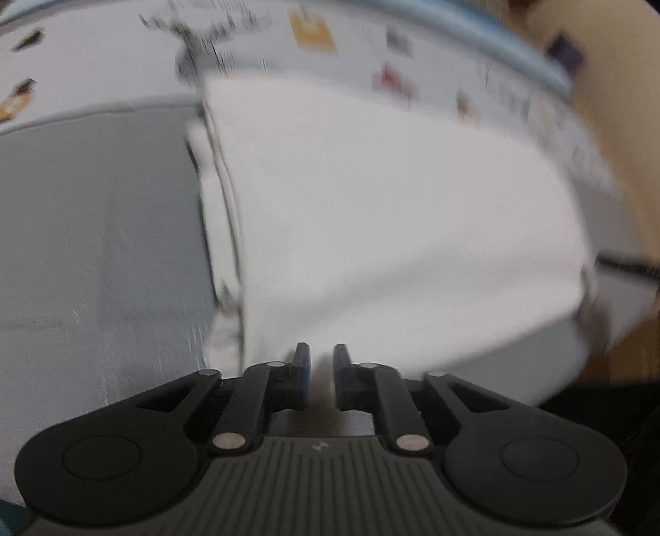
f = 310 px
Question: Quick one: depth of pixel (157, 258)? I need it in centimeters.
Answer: 19.6 centimeters.

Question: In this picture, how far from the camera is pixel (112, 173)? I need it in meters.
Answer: 0.202 meters.

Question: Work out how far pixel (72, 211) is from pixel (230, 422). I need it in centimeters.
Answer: 22.7 centimeters.

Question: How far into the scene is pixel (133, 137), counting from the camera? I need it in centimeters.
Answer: 21.9 centimeters.

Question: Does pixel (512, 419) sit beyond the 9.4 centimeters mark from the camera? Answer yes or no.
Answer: No.

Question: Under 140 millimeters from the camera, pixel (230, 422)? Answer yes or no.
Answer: Yes.

